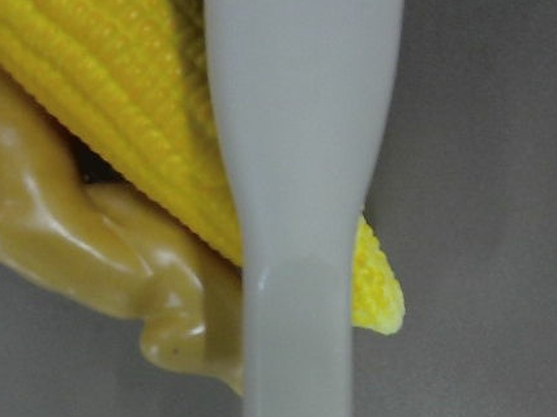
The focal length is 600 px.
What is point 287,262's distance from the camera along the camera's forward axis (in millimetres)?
115

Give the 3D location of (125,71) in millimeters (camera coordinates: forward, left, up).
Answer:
(144, 37, 33)

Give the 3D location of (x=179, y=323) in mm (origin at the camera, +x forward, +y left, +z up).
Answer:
(162, 27, -32)

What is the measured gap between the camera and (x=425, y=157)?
19.2 cm

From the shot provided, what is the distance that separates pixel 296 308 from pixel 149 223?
0.201 feet

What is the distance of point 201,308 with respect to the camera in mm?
162

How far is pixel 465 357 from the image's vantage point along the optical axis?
21.0cm

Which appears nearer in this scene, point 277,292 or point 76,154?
point 277,292

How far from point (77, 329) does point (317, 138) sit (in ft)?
0.471

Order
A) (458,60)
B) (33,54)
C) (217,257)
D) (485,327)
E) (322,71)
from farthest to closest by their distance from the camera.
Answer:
(485,327) > (458,60) > (217,257) > (33,54) > (322,71)

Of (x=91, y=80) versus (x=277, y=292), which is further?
(x=91, y=80)

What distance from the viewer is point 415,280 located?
0.204 m

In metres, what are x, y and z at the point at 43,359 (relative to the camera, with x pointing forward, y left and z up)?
(0.221, 0.089, -0.057)

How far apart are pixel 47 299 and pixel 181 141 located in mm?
104

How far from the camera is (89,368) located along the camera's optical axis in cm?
22.1

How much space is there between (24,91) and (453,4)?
12.3 cm

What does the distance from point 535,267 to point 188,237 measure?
0.374ft

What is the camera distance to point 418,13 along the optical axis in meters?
0.181

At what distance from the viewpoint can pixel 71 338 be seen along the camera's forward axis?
21.8 cm

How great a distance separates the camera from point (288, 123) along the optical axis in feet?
0.370

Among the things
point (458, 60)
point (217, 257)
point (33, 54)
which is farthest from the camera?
point (458, 60)

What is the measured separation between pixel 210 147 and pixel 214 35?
1.35 inches

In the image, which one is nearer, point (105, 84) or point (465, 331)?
point (105, 84)
